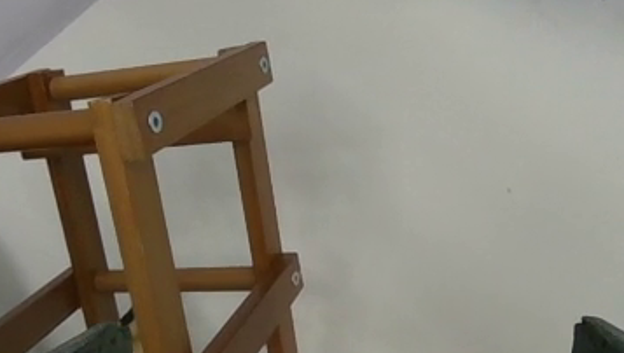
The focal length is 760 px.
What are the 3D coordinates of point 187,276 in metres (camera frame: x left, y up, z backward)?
(0.064, -0.053, -0.392)

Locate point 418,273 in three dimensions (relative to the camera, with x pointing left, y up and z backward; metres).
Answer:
(-0.064, -0.058, -0.446)

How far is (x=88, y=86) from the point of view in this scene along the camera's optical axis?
383 mm

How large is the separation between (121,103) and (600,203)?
28.9 cm

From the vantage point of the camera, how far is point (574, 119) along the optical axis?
0.46 metres

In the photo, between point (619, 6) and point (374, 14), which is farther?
point (374, 14)

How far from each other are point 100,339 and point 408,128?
15.23 inches

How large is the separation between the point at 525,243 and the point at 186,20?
0.34 meters

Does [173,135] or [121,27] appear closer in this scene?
[173,135]

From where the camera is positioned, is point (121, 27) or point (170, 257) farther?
point (121, 27)

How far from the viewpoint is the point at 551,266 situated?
16.55 inches

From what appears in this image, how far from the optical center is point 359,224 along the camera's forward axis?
477 mm

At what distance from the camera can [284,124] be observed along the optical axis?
53.6 centimetres

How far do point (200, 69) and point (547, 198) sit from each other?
0.23 m

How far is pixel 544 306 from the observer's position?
0.41 m

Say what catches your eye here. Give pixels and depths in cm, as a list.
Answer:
- rack [133, 170]: 26.3 cm

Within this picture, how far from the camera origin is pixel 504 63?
500 mm

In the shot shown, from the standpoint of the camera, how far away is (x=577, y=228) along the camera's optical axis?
16.78 inches
